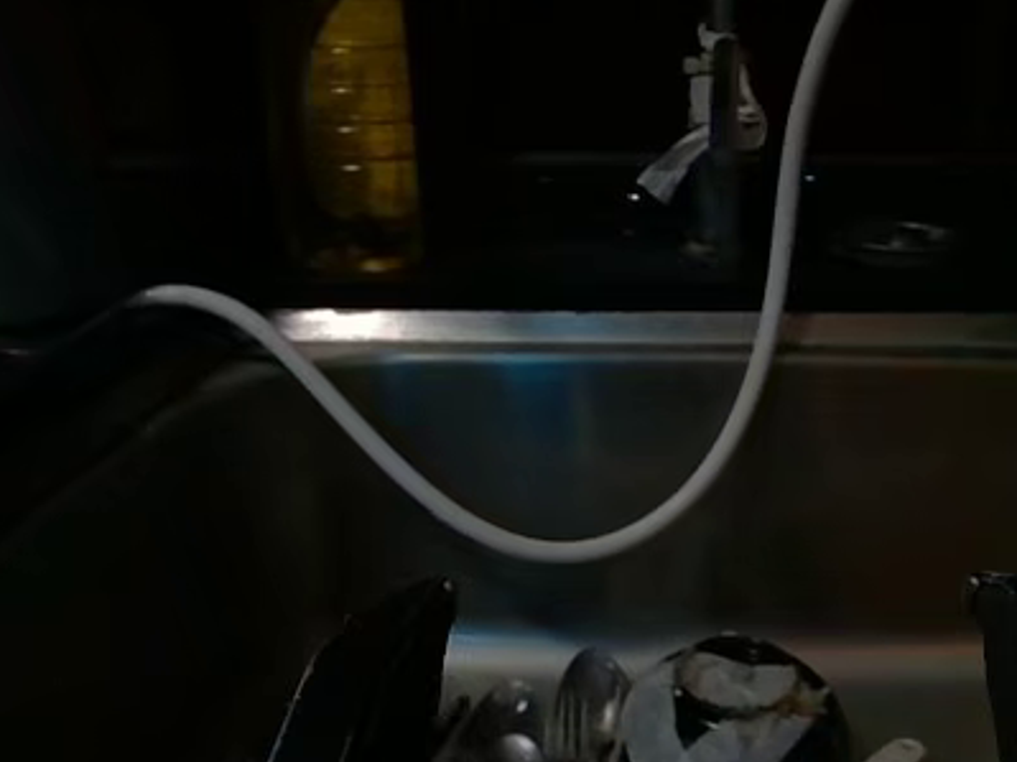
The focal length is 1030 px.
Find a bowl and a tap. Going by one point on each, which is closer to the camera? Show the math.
Bowl: pixel (742, 727), depth ~ 47.8 cm
Tap: pixel (707, 90), depth ~ 53.1 cm
Depths: 47.8 < 53.1
Closer to the camera: bowl
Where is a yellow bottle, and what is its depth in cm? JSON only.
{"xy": [363, 90], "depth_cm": 54.8}
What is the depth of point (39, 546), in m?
0.365
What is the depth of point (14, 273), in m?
0.449
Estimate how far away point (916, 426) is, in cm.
54.1
